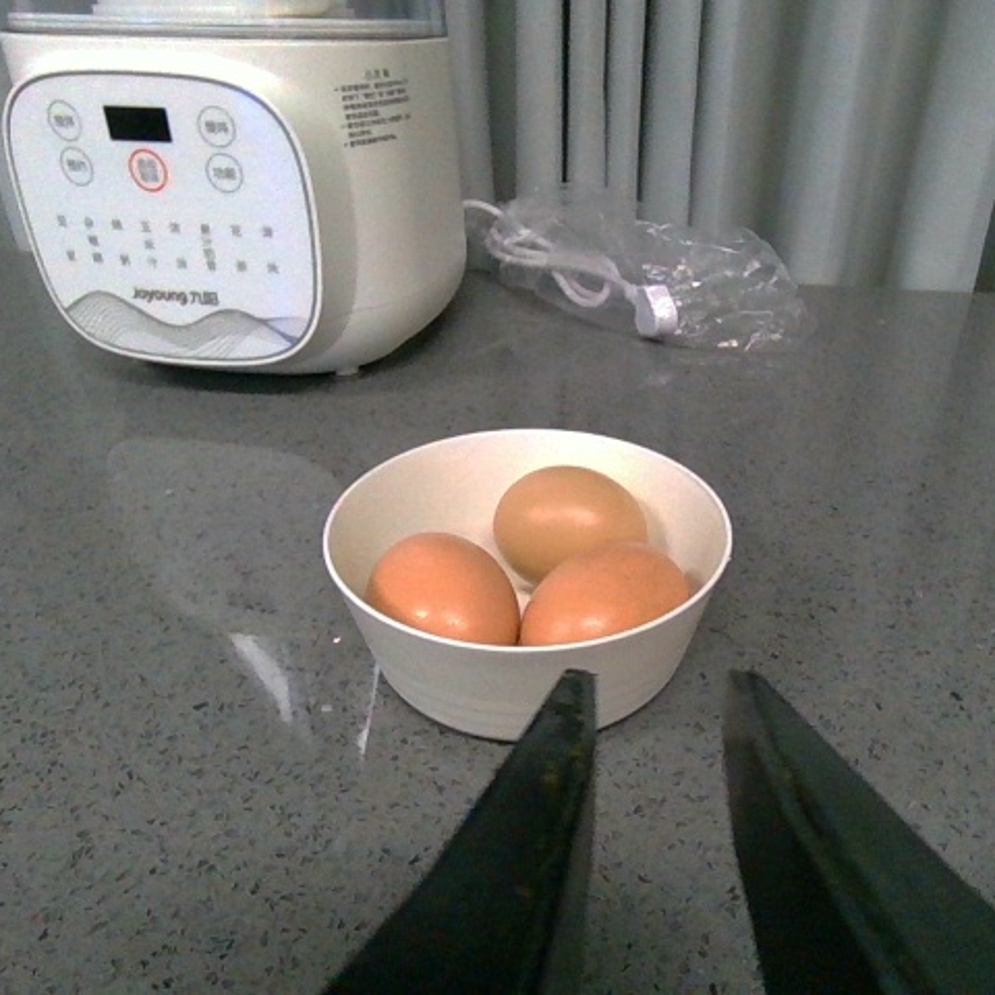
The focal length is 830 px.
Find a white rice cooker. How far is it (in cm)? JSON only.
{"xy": [235, 166], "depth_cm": 36.3}
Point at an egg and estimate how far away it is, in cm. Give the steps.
Position in the image: (434, 581)
Endpoints: (374, 567), (517, 603)
Span in the image = √((517 - 374)² + (603 - 567)²) = 147 px
Real span ≈ 4.2 cm
Distance = focal length · real span / span in the image = 830 · 4.2 / 147 = 23.7 cm
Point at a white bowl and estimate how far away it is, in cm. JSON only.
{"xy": [442, 486], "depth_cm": 28.6}
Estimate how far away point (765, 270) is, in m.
0.511
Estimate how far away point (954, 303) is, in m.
0.601
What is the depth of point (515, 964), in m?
0.057
